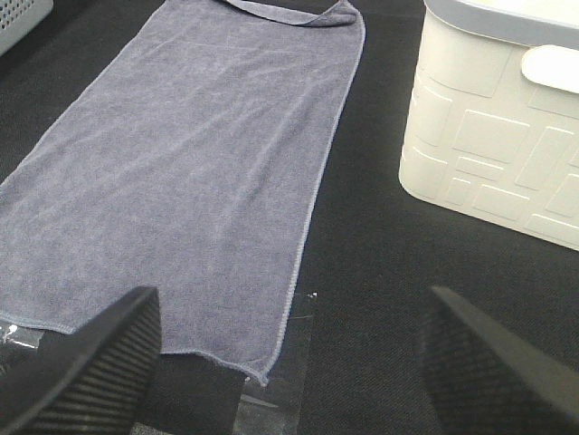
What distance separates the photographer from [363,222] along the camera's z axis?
0.440 metres

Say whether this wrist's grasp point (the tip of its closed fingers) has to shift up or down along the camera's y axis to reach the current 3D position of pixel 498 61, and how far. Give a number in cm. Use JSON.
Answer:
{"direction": "up", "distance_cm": 11.7}

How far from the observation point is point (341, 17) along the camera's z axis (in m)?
0.668

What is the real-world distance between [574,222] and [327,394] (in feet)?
0.816

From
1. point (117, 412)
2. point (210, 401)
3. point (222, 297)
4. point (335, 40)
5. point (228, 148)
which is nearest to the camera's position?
point (117, 412)

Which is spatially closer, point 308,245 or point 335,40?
point 308,245

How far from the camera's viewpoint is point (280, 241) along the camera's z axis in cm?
42.5

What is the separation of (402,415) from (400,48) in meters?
0.477

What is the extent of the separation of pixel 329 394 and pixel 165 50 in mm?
486

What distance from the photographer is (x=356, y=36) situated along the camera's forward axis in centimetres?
64.5

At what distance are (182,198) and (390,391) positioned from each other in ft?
0.851

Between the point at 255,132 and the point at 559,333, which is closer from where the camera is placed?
the point at 559,333

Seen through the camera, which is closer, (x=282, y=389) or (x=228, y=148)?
(x=282, y=389)

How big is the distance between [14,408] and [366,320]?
0.336 meters

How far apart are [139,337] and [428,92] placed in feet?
0.939

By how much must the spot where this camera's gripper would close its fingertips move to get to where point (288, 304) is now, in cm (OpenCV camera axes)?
(-0.2, 5.5, 26.5)

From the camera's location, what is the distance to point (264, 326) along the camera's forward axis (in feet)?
1.216

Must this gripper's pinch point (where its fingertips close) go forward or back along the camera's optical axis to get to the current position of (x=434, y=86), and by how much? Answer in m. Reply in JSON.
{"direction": "forward", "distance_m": 0.199}

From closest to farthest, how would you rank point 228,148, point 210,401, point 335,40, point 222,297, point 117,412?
point 117,412 < point 210,401 < point 222,297 < point 228,148 < point 335,40

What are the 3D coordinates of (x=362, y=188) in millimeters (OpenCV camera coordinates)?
(75, -14, 468)

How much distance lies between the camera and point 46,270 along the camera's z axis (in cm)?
40.0

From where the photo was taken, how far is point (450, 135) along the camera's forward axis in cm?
34.6

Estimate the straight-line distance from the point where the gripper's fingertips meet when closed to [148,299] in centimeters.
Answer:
3.7

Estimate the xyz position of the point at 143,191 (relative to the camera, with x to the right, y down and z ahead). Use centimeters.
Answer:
(-14.8, -1.0, 45.9)

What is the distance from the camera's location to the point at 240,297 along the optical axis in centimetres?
38.7

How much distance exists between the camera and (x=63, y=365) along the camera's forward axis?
0.258 feet

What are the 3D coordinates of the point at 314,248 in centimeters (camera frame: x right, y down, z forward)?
(2.3, 4.4, 42.1)
